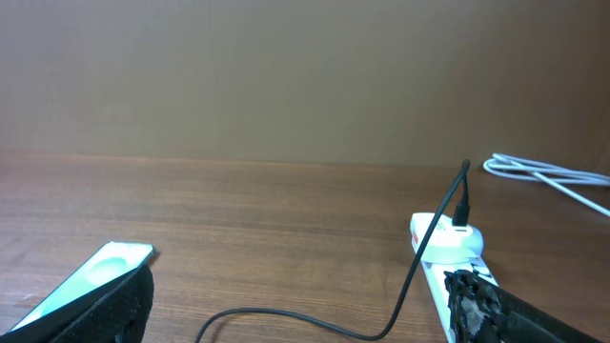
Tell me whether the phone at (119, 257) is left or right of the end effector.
Should be left.
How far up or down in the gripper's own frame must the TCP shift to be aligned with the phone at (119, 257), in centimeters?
You'd move 17.6 centimeters down.
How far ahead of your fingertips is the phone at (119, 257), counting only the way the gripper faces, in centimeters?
The phone at (119, 257) is 21.7 centimeters ahead.
